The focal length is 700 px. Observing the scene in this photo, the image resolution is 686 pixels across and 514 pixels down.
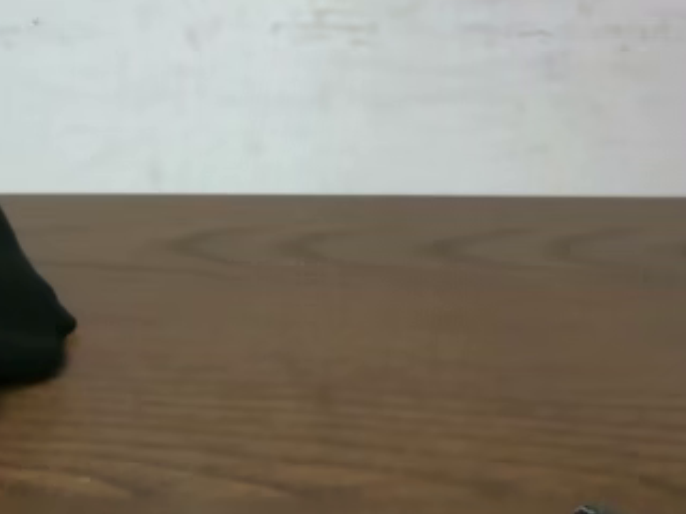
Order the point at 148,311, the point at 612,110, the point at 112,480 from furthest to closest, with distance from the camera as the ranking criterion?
the point at 612,110 > the point at 148,311 > the point at 112,480

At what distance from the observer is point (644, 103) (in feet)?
2.062

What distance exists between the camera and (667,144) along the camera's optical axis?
65.1 centimetres

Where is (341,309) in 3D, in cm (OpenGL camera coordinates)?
(-0.3, -3.5, -46.1)

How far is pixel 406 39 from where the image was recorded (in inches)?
22.64

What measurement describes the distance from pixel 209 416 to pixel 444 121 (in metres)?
0.355

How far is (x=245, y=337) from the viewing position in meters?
0.423

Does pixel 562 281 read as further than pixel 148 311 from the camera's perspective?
Yes

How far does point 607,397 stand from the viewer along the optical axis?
407 mm

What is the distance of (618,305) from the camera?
497 mm

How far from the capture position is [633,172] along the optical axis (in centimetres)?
65.8

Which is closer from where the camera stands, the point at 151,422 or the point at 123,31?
the point at 151,422

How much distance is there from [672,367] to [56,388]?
356 mm

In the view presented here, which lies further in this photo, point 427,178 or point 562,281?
point 427,178

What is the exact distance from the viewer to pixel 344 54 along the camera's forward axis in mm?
573

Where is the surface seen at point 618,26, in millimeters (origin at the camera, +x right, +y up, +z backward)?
(210, 179, -595)

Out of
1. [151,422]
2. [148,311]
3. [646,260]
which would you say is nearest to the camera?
[151,422]

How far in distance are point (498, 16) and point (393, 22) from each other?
0.266 feet

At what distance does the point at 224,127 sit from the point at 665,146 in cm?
37.8

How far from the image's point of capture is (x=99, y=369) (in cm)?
38.1

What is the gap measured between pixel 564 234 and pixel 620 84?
134mm

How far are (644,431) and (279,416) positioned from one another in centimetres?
18.9

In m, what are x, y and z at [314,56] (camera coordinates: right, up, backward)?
(-0.026, 0.159, -0.570)
